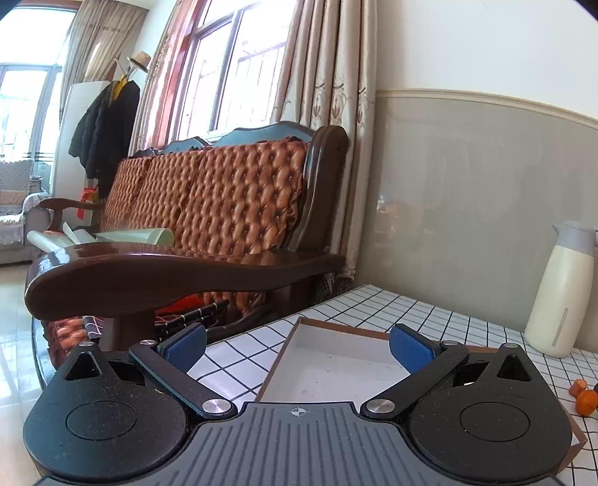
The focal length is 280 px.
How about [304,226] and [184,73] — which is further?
[184,73]

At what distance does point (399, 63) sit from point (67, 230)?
5.232 feet

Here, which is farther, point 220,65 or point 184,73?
point 184,73

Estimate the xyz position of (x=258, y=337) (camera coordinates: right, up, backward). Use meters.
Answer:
(-0.056, -0.108, -0.372)

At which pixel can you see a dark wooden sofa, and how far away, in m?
(209, 209), 0.805 m

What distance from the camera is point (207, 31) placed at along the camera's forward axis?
4.573 feet

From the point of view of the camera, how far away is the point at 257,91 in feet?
3.810

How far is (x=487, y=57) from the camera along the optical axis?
1.580 ft

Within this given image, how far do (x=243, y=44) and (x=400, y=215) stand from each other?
1.325 m

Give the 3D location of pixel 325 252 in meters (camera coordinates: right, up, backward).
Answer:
(0.064, 0.014, -0.676)

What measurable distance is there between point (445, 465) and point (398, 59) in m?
0.922

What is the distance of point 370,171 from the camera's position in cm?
72.8

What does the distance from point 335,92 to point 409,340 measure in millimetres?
779

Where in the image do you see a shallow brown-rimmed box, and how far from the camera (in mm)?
(329, 364), 327 mm

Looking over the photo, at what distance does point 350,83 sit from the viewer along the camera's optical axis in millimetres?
665

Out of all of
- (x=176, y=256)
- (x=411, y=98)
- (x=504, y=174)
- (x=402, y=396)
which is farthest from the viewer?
(x=411, y=98)

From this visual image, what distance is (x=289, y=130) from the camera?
0.744m

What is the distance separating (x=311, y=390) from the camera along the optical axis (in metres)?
0.276

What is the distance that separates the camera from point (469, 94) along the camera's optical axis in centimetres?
52.8
